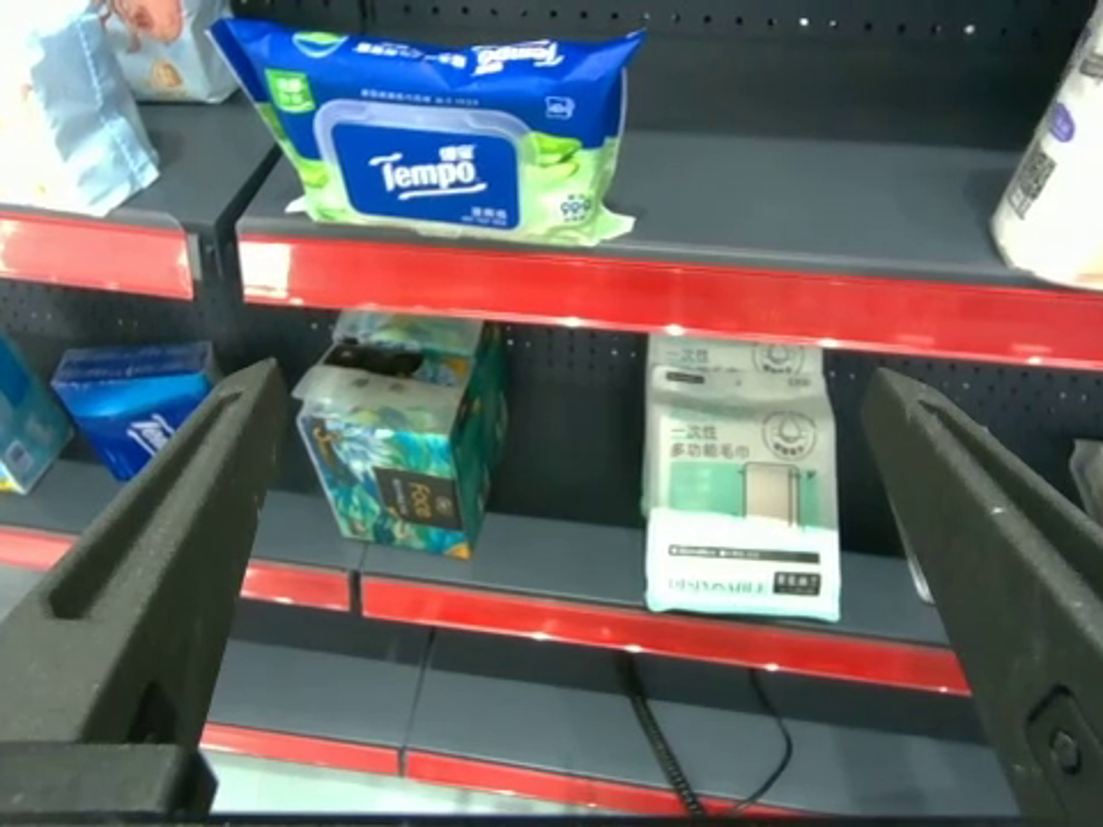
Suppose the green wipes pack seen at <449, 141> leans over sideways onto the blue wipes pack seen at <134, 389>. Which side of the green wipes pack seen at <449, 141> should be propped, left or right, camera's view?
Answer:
Left
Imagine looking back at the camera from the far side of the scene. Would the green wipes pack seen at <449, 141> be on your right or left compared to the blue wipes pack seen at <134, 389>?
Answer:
Left
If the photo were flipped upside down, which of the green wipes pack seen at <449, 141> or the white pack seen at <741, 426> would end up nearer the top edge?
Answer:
The white pack
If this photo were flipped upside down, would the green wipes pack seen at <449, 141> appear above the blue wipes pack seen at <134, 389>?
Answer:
No
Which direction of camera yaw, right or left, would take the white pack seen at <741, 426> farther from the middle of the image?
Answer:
Left
